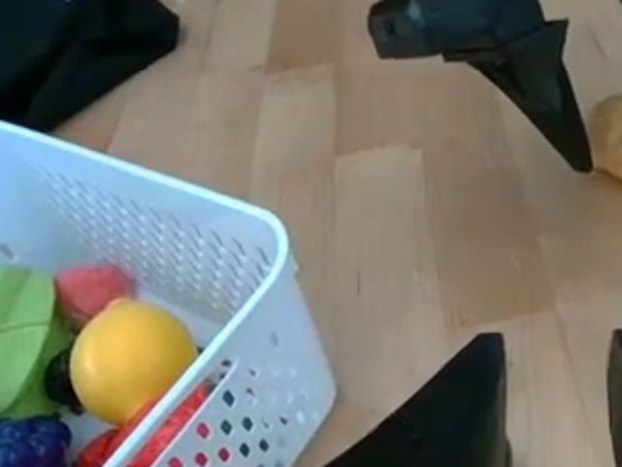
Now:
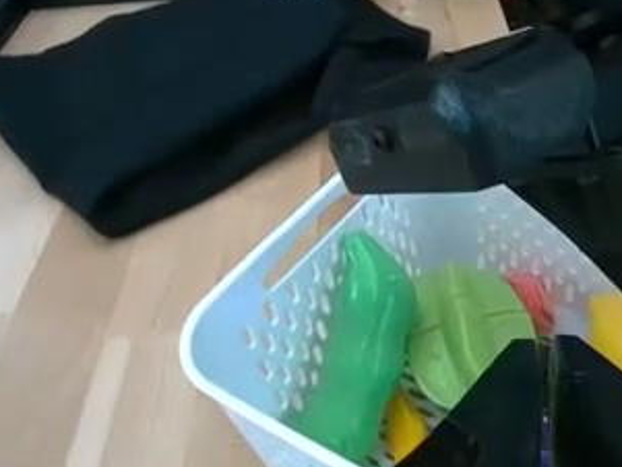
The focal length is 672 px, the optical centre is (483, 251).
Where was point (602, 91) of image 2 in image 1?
moved
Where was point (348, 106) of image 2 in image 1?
moved
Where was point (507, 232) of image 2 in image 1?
[88, 227]
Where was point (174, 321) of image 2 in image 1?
out of view
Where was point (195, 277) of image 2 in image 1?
out of view
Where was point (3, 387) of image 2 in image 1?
out of view
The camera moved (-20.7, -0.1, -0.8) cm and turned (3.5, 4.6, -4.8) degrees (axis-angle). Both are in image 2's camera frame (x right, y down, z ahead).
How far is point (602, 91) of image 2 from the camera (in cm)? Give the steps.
Same point in image 1: it moved, so can't triangulate
Depth ~ 13.7 cm
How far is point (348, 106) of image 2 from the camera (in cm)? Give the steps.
Same point in image 1: it moved, so can't triangulate
Depth ~ 14.1 cm
